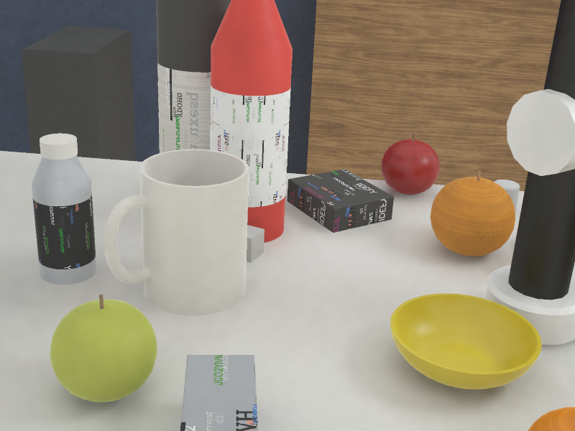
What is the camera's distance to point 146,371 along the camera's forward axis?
1.722ft

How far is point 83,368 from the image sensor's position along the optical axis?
1.649ft

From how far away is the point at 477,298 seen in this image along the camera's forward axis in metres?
0.628

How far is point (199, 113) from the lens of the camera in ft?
2.550

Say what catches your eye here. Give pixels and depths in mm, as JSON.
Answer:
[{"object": "box", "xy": [340, 200], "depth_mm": 813}, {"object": "bowl", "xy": [464, 340], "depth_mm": 621}]

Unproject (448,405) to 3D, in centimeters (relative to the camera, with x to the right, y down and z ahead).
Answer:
(11.3, 13.4, 55.1)

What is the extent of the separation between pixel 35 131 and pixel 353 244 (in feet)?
5.434

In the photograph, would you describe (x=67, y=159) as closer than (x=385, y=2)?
Yes

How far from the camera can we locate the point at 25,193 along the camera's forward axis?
86.1 cm

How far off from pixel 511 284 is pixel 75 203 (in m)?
0.368

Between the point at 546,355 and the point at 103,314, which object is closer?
the point at 103,314

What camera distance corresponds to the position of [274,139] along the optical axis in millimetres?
736

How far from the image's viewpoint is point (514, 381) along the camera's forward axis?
582 mm

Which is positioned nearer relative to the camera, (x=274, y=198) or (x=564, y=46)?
(x=564, y=46)

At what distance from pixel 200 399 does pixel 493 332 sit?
256 mm

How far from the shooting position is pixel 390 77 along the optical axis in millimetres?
2562

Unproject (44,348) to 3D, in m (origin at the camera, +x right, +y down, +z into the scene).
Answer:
(-0.184, 0.100, 0.593)

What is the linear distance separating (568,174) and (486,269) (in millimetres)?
184
